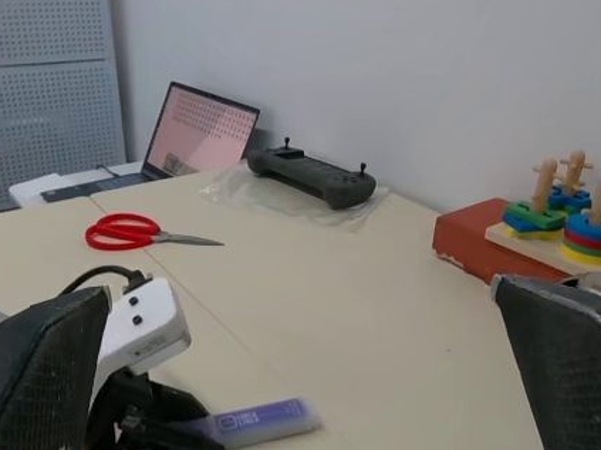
(1) Please report the distance between the lens and the spot at pixel (439,267). [cm]
Solution: 68.3 cm
(2) How far is the spot at pixel (509,314) to the spot at pixel (304,426) (cm)?
Solution: 33.8 cm
(3) How far away does the spot at pixel (22,383) sit from the point where this was shot (cm)?
Solution: 6.4 cm
